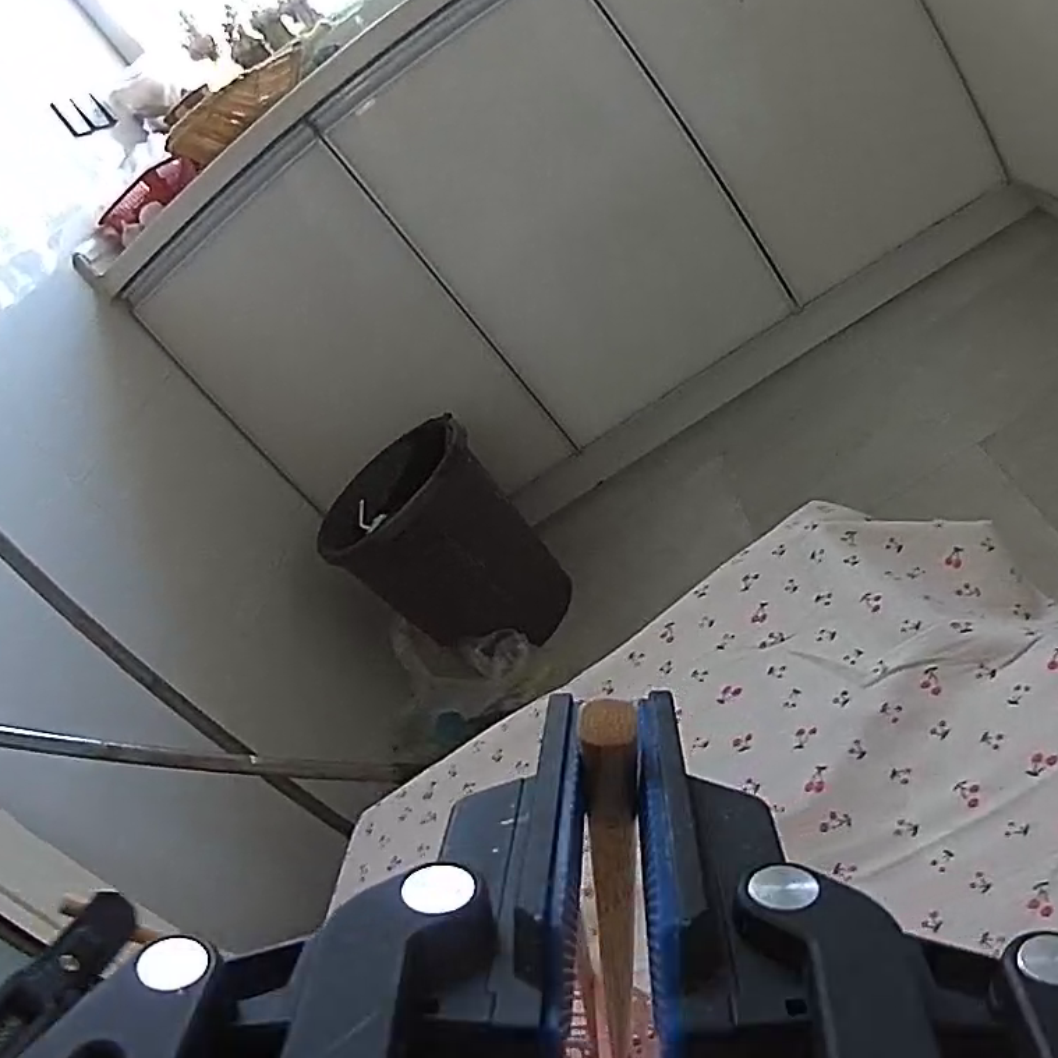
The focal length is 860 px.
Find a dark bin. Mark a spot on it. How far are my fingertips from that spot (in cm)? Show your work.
Where the fingertips would meet: at (618, 750), depth ≈ 12.9 cm
Dark bin: at (452, 551), depth ≈ 108.3 cm
Ahead = object depth − fingertip depth = 108.3 − 12.9 = 95.4 cm
Right of the fingertips ≈ -20.3 cm
Down from the fingertips ≈ 1.1 cm
Distance = √(ahead² + right² + down²) = √(95.4² + (-20.3)² + 1.1²) = 97.5 cm
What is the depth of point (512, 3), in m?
0.970
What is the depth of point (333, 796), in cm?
92.9
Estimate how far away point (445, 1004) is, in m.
0.068
